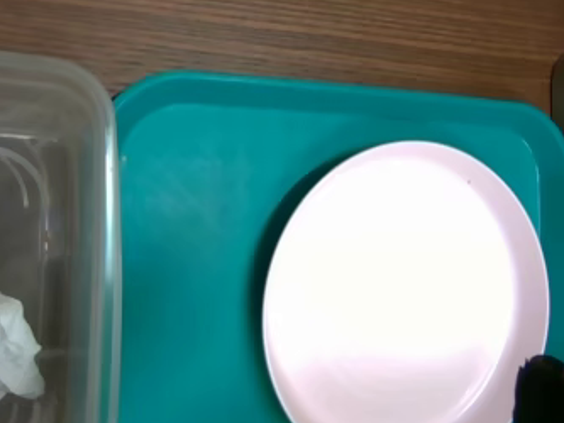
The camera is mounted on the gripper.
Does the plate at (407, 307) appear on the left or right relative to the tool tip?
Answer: right
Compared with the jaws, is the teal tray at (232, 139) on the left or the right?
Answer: left
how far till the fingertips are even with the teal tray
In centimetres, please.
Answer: 20.7 cm
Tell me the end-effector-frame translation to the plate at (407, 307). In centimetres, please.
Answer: right by 9.0 cm, down by 13.7 cm, forward by 18.9 cm
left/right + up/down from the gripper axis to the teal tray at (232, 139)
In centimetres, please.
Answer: left by 1.2 cm, down by 3.8 cm
